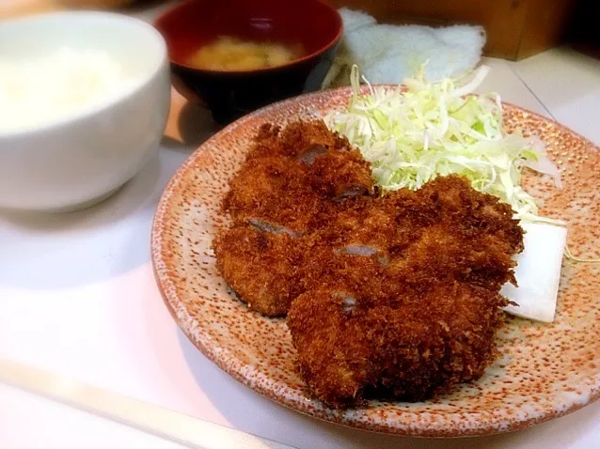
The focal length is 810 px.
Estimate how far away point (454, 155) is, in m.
0.457
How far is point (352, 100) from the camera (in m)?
0.479
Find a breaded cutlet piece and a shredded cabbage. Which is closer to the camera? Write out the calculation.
Breaded cutlet piece: at (406, 294), depth ~ 35.9 cm
Shredded cabbage: at (443, 137), depth ~ 46.3 cm
Depths: 35.9 < 46.3
Answer: breaded cutlet piece
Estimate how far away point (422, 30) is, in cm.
57.0
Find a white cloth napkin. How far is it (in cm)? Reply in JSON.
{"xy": [403, 51], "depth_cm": 55.2}
